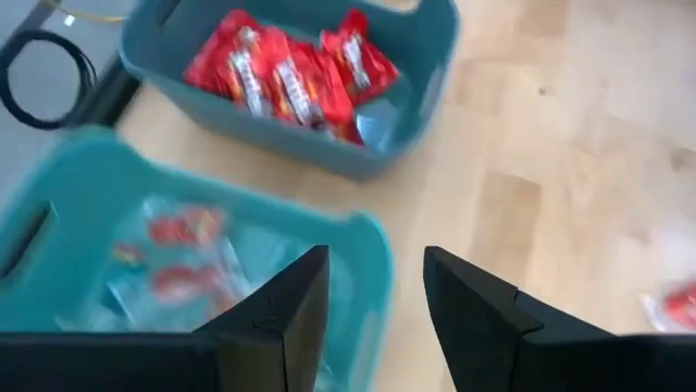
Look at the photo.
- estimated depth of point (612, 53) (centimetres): 33.9
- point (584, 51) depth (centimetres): 33.8
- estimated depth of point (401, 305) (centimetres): 25.6
